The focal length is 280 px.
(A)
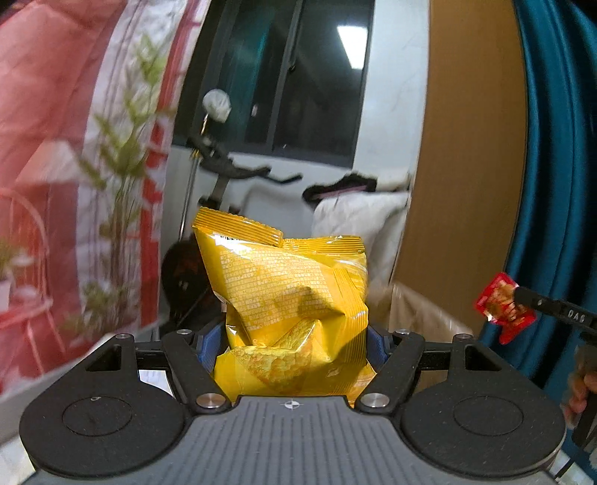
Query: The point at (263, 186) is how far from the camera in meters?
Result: 1.483
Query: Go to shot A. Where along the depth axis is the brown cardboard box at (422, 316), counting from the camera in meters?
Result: 0.400
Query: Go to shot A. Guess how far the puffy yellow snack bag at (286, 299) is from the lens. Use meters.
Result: 0.112
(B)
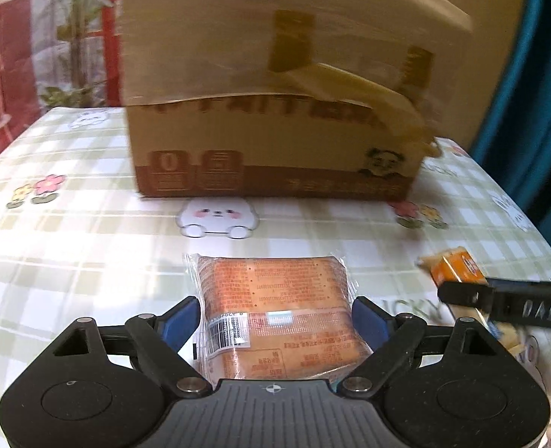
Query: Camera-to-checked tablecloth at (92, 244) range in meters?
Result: 0.223
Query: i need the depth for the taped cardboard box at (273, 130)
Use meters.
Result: 0.259
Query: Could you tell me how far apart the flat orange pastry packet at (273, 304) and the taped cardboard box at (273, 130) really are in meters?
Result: 0.177
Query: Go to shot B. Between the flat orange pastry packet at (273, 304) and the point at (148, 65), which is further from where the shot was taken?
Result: point at (148, 65)
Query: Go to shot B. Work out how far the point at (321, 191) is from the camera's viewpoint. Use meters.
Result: 0.315
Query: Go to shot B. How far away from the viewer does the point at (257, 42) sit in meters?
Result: 0.193
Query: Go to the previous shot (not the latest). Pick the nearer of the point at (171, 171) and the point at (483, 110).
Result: point at (483, 110)
